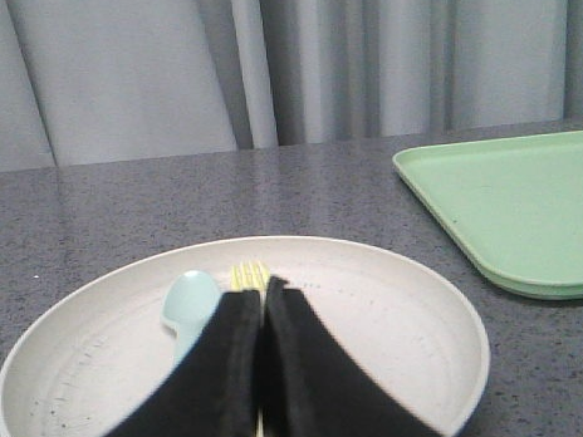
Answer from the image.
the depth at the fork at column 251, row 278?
About 34.7cm.
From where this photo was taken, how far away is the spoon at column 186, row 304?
About 32.6cm.
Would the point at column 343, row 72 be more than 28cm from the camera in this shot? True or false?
True.
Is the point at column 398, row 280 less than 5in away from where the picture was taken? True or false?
False.
